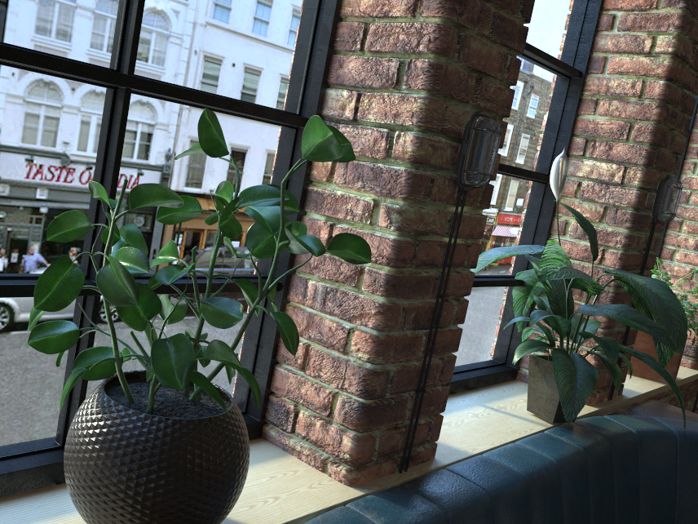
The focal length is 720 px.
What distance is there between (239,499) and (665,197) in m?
1.72

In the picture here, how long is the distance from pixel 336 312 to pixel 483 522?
0.52 meters

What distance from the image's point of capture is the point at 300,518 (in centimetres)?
125

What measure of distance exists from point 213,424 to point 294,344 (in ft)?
0.53

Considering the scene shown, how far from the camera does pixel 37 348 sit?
1.04m

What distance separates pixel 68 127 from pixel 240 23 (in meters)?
0.39

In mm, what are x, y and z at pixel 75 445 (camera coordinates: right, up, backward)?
(-390, -262, -998)

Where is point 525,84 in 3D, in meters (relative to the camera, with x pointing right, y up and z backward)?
(0.52, 0.52, -2.17)

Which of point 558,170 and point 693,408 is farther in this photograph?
point 693,408

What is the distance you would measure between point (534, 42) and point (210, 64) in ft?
4.01

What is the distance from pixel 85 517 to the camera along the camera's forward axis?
101cm

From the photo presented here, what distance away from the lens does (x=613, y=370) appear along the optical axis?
77.5 inches

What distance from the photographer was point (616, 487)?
6.79 feet

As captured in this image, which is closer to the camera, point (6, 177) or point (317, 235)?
point (6, 177)

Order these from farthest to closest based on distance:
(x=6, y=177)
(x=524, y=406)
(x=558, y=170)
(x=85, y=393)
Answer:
(x=524, y=406), (x=558, y=170), (x=85, y=393), (x=6, y=177)

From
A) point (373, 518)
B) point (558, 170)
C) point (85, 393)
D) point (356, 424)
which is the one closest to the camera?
point (85, 393)

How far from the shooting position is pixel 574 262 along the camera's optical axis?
2.40 metres

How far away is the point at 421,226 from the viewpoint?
54.4 inches

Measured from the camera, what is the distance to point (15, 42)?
0.99m

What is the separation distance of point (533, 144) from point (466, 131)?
3.18 ft

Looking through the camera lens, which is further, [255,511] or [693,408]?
[693,408]

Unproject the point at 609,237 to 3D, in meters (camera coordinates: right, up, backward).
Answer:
(0.80, 0.08, -2.32)

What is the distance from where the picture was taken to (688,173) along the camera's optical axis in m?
3.34
